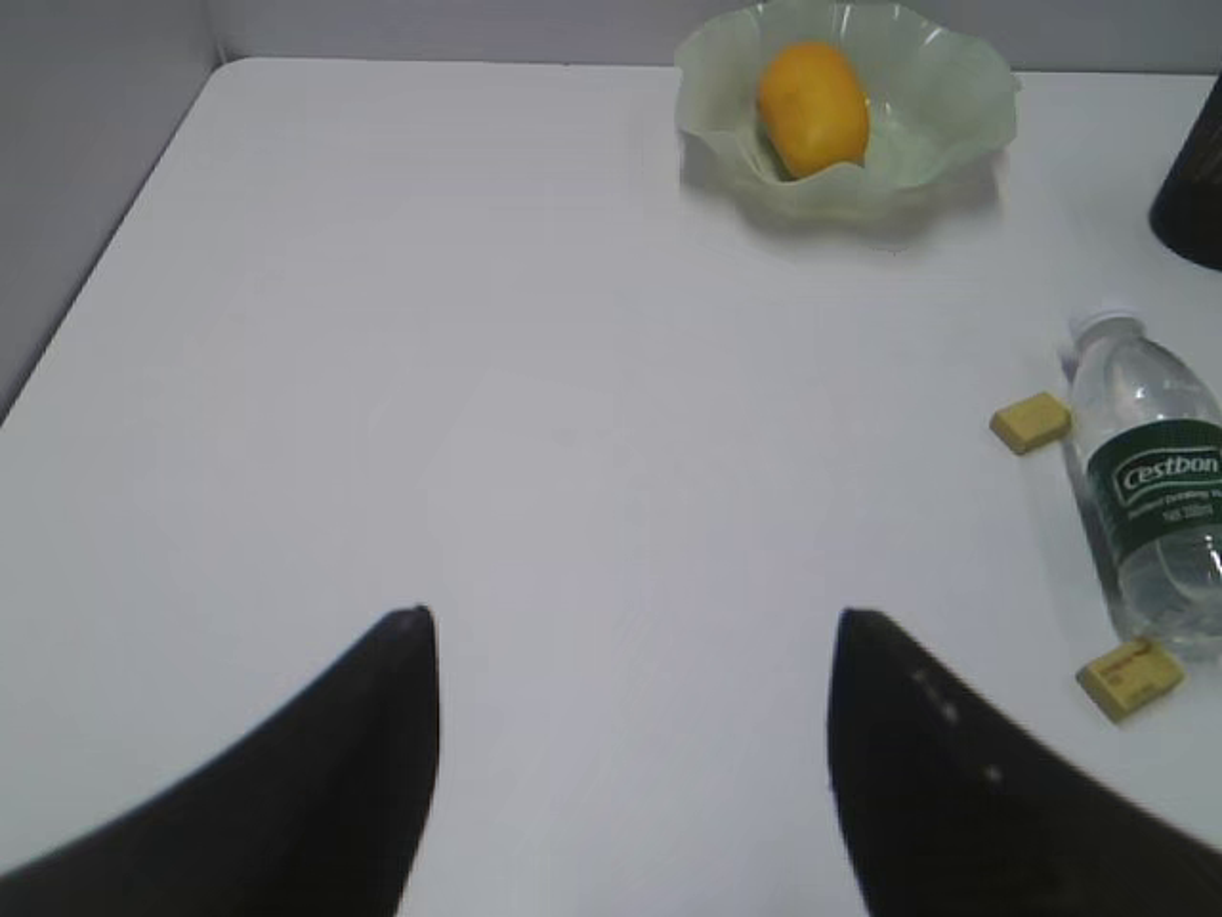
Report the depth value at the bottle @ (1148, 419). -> 15.5 inches
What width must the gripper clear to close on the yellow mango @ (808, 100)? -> 2.4 inches
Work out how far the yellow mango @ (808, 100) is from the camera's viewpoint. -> 22.1 inches
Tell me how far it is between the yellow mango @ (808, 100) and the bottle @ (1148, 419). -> 10.8 inches
